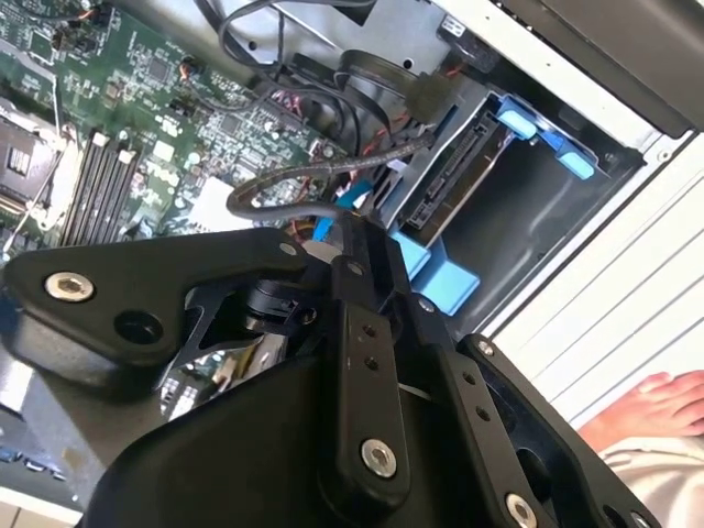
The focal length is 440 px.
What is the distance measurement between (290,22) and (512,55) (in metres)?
0.192

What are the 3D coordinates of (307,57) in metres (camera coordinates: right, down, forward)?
(-0.030, -0.142, 0.301)

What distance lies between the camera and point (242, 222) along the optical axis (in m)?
0.350

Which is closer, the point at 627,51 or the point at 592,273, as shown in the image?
the point at 627,51

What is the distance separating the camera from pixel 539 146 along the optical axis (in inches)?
10.14

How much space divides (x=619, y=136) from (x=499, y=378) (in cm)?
11.8

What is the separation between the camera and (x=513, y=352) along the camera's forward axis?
16.82 inches

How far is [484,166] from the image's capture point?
7.63 inches

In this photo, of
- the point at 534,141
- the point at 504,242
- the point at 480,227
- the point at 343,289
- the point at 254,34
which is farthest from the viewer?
the point at 254,34

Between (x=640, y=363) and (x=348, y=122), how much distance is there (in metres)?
0.372

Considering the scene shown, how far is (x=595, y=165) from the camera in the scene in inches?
7.33

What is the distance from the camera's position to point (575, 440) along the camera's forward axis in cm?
9.4

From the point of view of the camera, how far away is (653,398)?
58.7 centimetres

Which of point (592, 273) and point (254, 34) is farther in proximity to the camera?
point (592, 273)

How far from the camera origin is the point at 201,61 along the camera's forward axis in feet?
0.988

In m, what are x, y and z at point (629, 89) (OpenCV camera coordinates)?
(0.102, -0.063, 0.158)

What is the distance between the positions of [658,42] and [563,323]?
0.304 meters

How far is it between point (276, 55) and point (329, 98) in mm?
48

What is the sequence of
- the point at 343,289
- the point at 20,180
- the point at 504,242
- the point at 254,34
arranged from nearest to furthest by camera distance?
1. the point at 343,289
2. the point at 504,242
3. the point at 254,34
4. the point at 20,180

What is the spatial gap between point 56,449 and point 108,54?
1.043 feet

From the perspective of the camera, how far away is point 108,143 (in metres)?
0.320

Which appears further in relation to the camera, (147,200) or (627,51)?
(147,200)

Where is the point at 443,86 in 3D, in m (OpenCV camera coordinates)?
(0.026, -0.049, 0.122)
